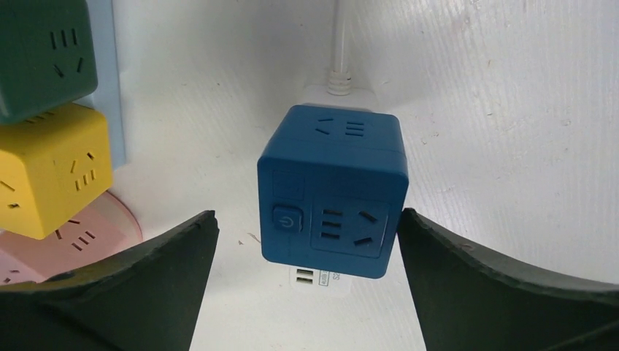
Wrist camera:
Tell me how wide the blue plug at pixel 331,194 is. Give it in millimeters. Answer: Approx. 59 millimeters.
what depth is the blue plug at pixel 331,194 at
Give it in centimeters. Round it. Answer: Approx. 12 centimeters.
